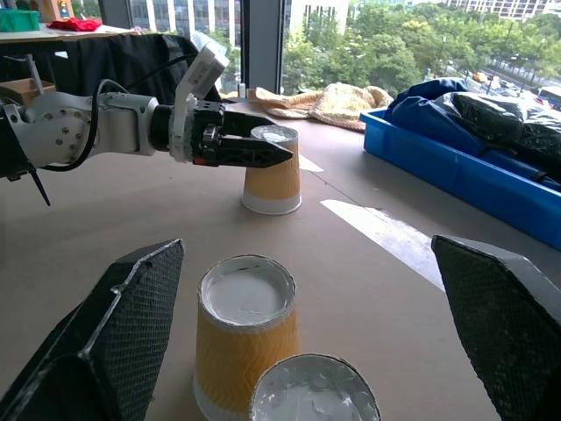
pixel [459, 231] or pixel [383, 273] farther away = Pixel [459, 231].
d(pixel [383, 273], pixel [373, 187]) = 17 cm.
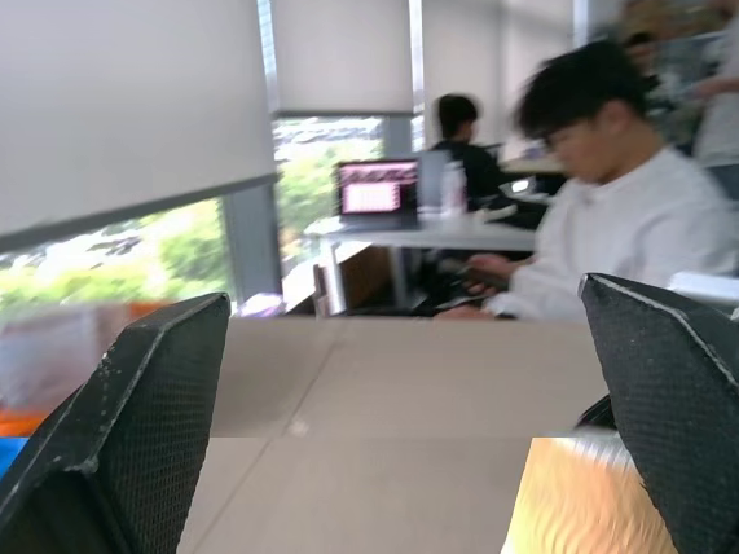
pixel [171, 377] or pixel [590, 256] farther away = Pixel [590, 256].
d(pixel [224, 518], pixel [722, 439]) = 40 cm.
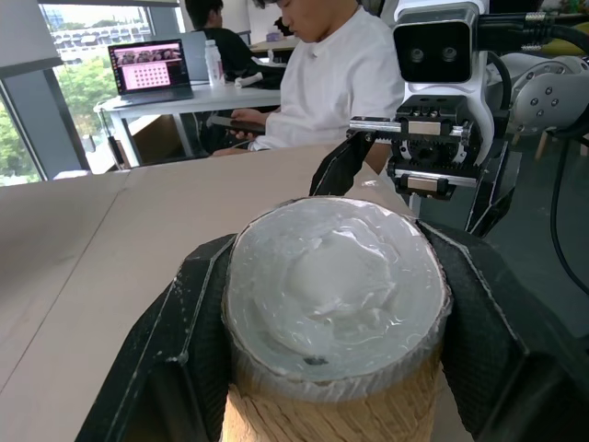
pixel [380, 402] or pixel [90, 291] farther away = Pixel [90, 291].
d(pixel [336, 255], pixel [37, 289]) = 41 cm.
